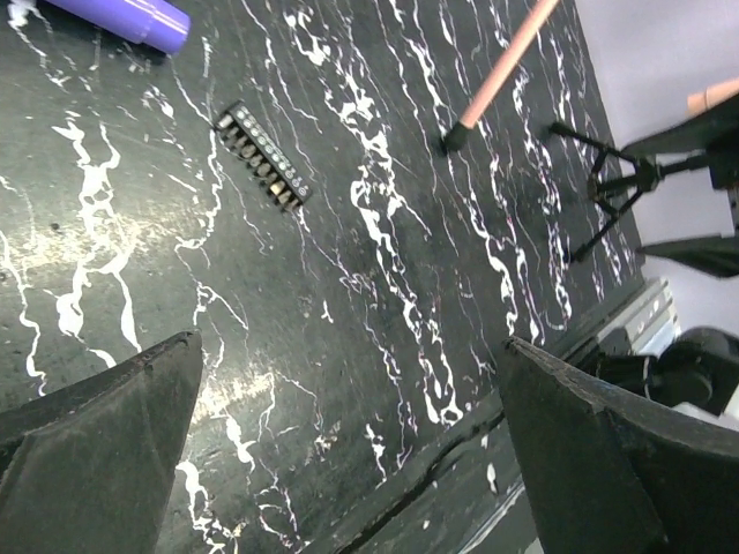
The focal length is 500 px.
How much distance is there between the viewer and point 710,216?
712 mm

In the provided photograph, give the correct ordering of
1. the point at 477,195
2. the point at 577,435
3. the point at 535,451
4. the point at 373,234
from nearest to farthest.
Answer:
the point at 577,435 < the point at 535,451 < the point at 373,234 < the point at 477,195

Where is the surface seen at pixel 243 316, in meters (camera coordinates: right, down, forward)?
(-0.079, 0.025, 0.307)

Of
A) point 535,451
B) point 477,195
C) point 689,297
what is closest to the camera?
point 535,451

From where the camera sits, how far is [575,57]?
0.70m

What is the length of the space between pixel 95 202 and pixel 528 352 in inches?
9.28

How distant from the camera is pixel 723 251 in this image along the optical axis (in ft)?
1.23

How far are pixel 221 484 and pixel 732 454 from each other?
27.5cm

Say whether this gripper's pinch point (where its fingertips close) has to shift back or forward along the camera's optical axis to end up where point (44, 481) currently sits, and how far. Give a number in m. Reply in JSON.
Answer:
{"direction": "back", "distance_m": 0.076}

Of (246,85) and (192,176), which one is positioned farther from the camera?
(246,85)

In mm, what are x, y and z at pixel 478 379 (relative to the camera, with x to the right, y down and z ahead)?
(98, 92, 453)

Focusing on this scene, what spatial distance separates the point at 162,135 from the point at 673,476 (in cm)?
29.5

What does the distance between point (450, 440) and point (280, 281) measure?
8.17 inches

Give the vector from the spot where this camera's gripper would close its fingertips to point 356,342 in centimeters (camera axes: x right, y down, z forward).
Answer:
(-0.3, 2.8, 21.5)

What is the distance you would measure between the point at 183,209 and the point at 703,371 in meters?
0.50

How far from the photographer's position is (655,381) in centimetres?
51.6

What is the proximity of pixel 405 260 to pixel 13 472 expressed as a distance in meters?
0.36

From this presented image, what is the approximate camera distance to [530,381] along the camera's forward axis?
0.12 metres

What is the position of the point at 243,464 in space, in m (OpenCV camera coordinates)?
(-0.076, 0.112, 0.293)

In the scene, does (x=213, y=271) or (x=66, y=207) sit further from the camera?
(x=213, y=271)

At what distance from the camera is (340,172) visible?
0.38 meters

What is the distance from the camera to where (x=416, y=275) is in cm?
41.8

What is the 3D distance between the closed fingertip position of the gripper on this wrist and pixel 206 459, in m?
0.18

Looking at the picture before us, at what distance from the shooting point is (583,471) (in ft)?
0.31

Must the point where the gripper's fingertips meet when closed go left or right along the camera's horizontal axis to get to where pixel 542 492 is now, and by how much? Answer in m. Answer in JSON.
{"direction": "right", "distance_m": 0.046}

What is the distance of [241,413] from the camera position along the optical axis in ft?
0.98

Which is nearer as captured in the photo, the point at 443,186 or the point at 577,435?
the point at 577,435
